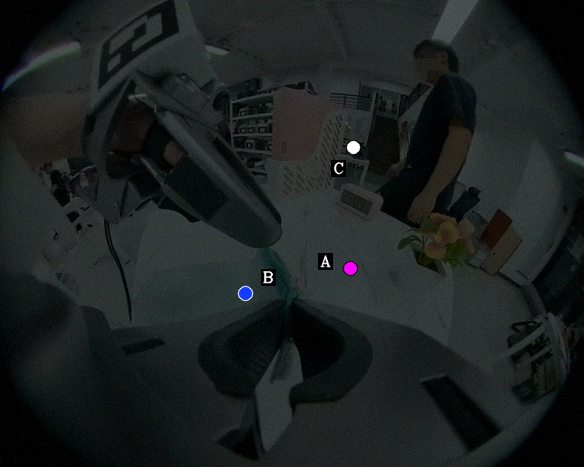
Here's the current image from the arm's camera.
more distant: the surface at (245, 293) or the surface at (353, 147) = the surface at (353, 147)
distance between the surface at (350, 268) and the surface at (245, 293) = 18.7 cm
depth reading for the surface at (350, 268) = 24.0 cm
